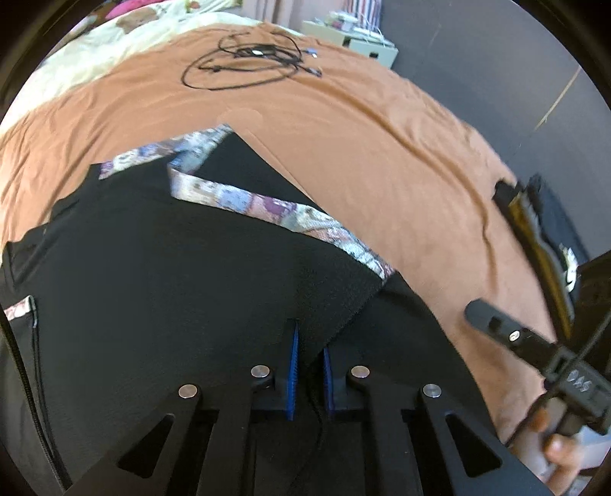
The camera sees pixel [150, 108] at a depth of 22.3 cm.
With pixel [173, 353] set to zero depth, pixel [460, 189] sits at 11.6 cm.
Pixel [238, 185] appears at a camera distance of 17.4 cm.
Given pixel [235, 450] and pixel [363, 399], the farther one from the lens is pixel [363, 399].
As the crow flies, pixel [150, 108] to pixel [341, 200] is 30.3 cm.
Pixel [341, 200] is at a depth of 19.8 cm.
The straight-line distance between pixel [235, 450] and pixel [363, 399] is 4.4 cm.
